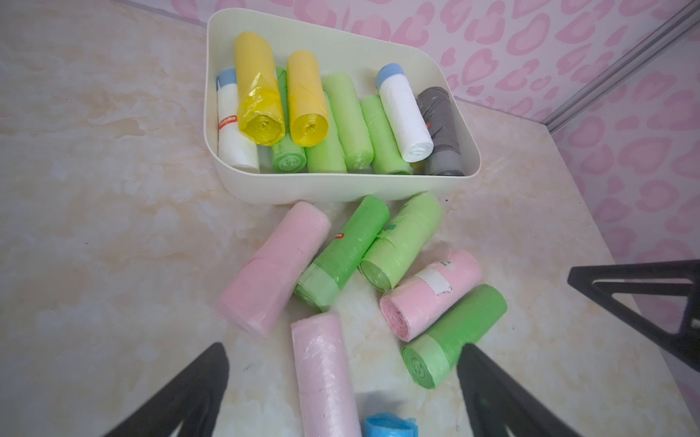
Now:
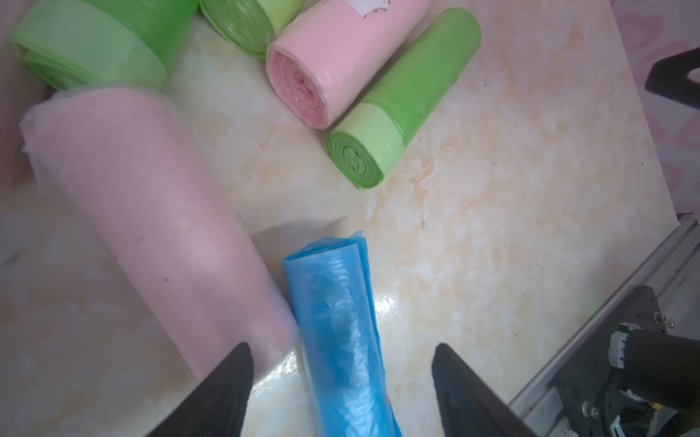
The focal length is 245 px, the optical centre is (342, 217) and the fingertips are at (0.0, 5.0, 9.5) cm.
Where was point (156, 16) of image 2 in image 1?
[343, 272]
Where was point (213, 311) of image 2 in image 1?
out of view
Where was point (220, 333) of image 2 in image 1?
out of view
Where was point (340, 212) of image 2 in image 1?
[402, 396]
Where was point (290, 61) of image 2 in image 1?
[394, 306]
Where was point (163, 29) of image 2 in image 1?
[343, 276]
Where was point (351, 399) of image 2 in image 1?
out of view
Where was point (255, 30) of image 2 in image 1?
[381, 282]
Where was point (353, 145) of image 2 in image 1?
[419, 360]
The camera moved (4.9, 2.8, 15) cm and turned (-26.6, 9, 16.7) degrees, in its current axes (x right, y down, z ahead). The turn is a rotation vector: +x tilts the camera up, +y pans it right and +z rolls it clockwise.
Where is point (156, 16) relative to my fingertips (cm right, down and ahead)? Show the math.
In image 1: (343, 272)
Lens distortion: small
With the camera's turn undone = (343, 272) rotated by (26.6, -9, -16.7) degrees = (303, 161)
Disparity in x = 303 - 156 = 147 px
Pixels from centre = 303 - 342 = -39 px
Depth = (focal length * move right - pixels from centre * move ahead) / disparity = (245 * 4.9 - (-39) * 15) / 147 = (1200.5 - (-585)) / 147 = 1785.5 / 147 = 12.1 cm
Right of the camera ≈ -9.2 cm
Down from the camera ≈ -9.3 cm
Offset = (right, down, depth) - fingertips = (-9.2, -9.3, 12.1) - (0.0, 5.0, 9.5) = (-9.2, -14.3, 2.6) cm
Is that point where the fingertips would close? no
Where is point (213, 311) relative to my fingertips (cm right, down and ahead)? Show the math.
In image 1: out of view, so can't triangulate
Depth ≈ 10.1 cm
Right of the camera ≈ -5.3 cm
Down from the camera ≈ 3.6 cm
Offset = (right, down, depth) - fingertips = (-5.3, 3.6, 10.1) - (0.0, 5.0, 9.5) = (-5.3, -1.4, 0.6) cm
Is that point where the fingertips would close? no
